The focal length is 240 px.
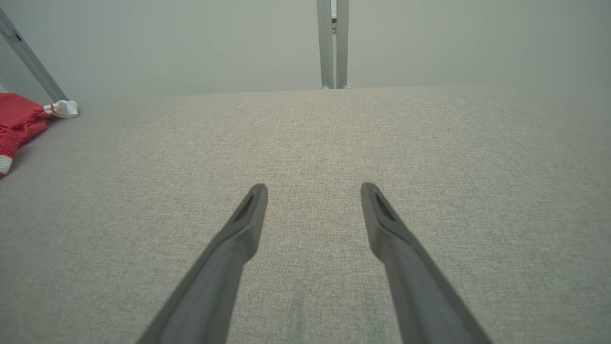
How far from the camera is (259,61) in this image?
70.1cm

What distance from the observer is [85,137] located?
35.7 centimetres

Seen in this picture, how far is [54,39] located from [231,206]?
1.00m

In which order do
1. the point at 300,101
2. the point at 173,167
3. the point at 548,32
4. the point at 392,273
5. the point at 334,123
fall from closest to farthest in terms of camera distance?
1. the point at 392,273
2. the point at 173,167
3. the point at 334,123
4. the point at 300,101
5. the point at 548,32

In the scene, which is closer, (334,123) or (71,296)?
(71,296)

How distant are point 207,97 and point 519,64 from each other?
79.9cm

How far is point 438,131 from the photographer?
0.932 ft

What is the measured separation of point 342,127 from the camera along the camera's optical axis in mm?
305

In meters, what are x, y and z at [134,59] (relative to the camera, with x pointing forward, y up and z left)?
(0.735, 0.358, 0.546)

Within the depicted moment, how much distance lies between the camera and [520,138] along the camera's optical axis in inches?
10.49

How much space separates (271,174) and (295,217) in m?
0.06

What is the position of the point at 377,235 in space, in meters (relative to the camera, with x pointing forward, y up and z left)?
(0.084, -0.023, -0.026)

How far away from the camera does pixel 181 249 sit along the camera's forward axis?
19.8cm

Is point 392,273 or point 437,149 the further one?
point 437,149

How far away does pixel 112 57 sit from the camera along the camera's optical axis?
73.7 centimetres

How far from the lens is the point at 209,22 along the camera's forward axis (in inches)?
25.27

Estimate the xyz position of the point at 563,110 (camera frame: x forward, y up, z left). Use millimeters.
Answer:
(310, 84, -360)

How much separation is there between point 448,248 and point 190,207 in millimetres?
228

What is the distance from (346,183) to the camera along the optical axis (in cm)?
23.2

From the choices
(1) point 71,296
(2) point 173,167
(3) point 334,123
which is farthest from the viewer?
(3) point 334,123

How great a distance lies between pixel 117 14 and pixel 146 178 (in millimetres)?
699

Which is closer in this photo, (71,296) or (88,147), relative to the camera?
(71,296)

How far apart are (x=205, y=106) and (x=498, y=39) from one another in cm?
73.2
